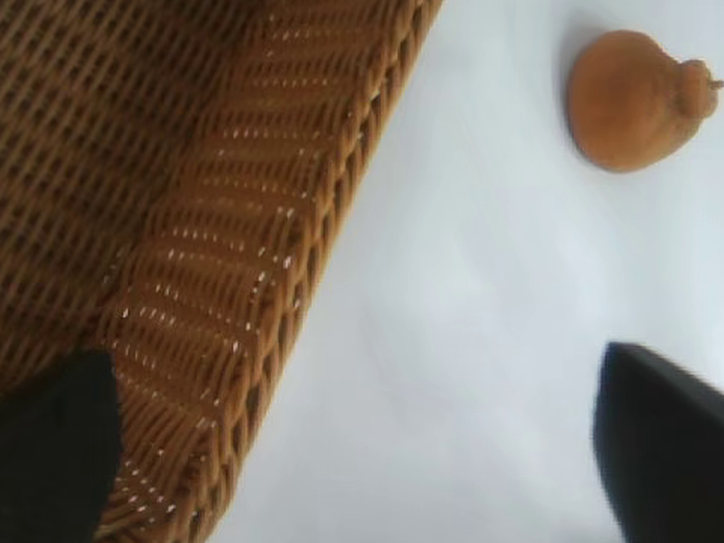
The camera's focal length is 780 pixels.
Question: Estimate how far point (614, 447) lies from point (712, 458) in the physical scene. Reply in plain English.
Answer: Around 2.8 cm, point to point.

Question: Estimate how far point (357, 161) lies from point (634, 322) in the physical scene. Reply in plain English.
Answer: Around 32.8 cm, point to point.

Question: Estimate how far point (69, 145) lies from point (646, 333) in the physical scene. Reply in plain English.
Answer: Around 39.5 cm, point to point.

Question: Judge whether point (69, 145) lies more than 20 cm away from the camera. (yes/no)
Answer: Yes.

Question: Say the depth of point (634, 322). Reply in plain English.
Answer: 51.6 cm.

